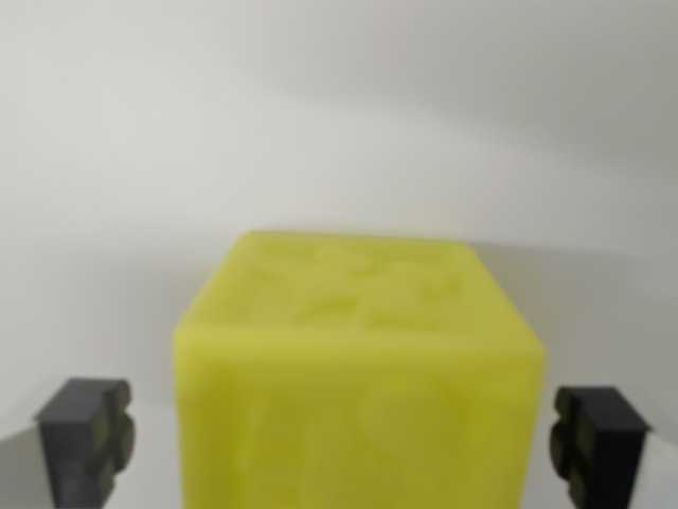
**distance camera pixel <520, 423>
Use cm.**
8.9 centimeters.

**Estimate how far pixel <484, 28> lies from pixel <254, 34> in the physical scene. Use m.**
0.049 meters.

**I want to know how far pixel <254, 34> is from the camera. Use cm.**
11.6 centimeters.

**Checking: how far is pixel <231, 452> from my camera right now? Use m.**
0.087 meters.

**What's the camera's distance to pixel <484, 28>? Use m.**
0.115 meters.

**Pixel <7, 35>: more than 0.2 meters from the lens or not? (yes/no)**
No.

